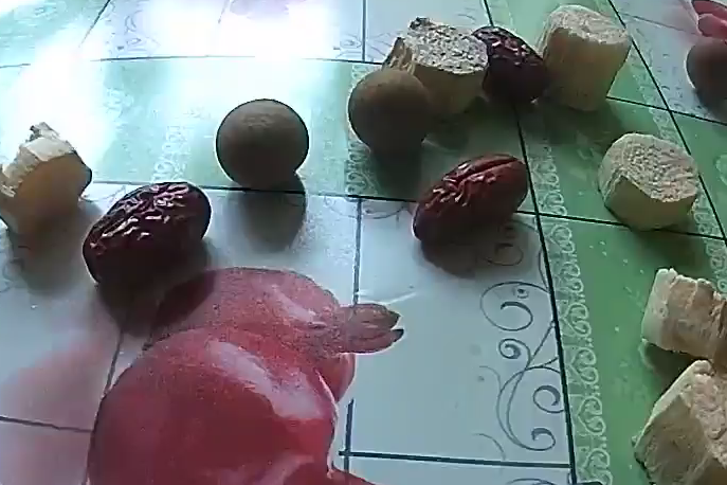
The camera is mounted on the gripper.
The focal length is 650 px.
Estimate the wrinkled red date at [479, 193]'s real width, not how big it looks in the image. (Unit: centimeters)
The wrinkled red date at [479, 193]: about 1.5 centimeters.
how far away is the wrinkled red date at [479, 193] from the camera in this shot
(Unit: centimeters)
Approximately 14.4 centimeters.
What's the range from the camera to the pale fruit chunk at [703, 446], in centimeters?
Roughly 10.3 centimeters.
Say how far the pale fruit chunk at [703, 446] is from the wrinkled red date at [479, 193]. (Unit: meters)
Around 0.075 meters, point to point.
